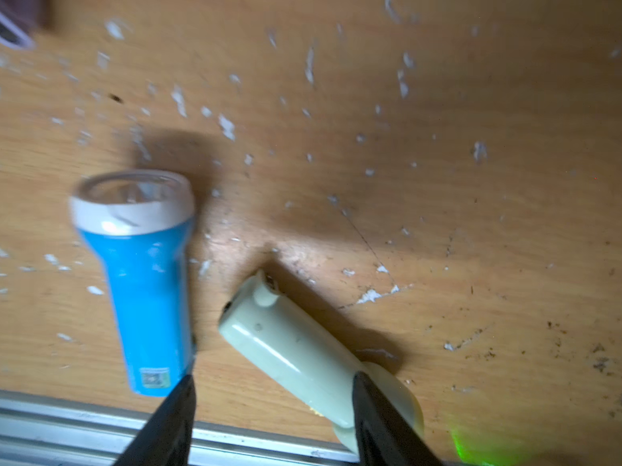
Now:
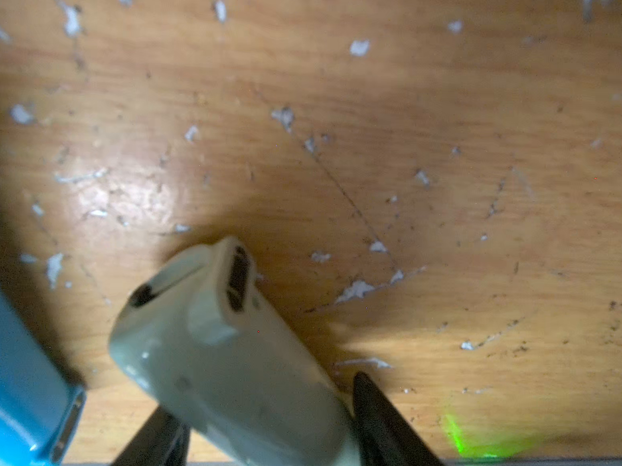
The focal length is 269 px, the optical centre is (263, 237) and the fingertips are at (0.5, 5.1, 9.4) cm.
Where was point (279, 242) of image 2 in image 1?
[325, 262]
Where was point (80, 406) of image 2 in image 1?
[195, 359]
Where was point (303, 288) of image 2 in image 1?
[338, 291]
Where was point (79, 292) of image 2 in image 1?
[213, 282]
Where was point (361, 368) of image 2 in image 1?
[373, 358]
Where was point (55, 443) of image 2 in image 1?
[187, 371]
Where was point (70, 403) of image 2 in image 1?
[192, 354]
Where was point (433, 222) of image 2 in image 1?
[414, 257]
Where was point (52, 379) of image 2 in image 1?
[189, 333]
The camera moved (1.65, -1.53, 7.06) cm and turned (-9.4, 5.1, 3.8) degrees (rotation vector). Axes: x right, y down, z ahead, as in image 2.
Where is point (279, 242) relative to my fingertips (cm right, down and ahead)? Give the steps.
In image 1: (325, 262)
Lens distortion: small
With the camera's turn undone = (325, 262) rotated by (9.4, -5.1, -3.8) degrees = (300, 214)
Shift in y = 214 - 242 = -28 px
Pixels from centre = 214 - 237 = -23 px
Depth = (focal length × move down - pixels from centre × move ahead) / shift = (269 × (-1.53) - (-23) × 7.06) / (-28) = (-411.57 - (-162.38)) / (-28) = -249.19 / (-28) = 8.9 cm
Right of the camera = (x - centre x) × depth / focal length = (279 - 263) × 8.9 / 269 = 0.5 cm
Down from the camera = (y - centre y) × depth / focal length = (242 - 237) × 8.9 / 269 = 0.2 cm
From the fingertips = (right, down, depth) - fingertips = (0.5, 0.2, 8.9) - (0.5, 5.1, 9.4) = (0.0, -4.9, -0.5) cm
Would the fingertips close on that exact spot? no
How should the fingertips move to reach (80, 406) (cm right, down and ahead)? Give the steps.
In image 1: (195, 359)
Lens distortion: small
With the camera's turn undone = (195, 359) rotated by (9.4, -5.1, -3.8) degrees = (180, 316)
Shift in x = 180 - 80 = 100 px
Pixels from centre = 180 - 263 = -83 px
Depth = (focal length × move right - pixels from centre × move ahead) / shift = (269 × 1.65 - (-83) × 7.06) / 100 = (443.85 - (-585.98)) / 100 = 1029.83 / 100 = 10.3 cm
Right of the camera ≈ -7.0 cm
Down from the camera ≈ 6.1 cm
From the fingertips = (right, down, depth) - fingertips = (-7.0, 6.1, 10.3) - (0.5, 5.1, 9.4) = (-7.5, 1.0, 0.9) cm
Would the fingertips close on that exact spot? no
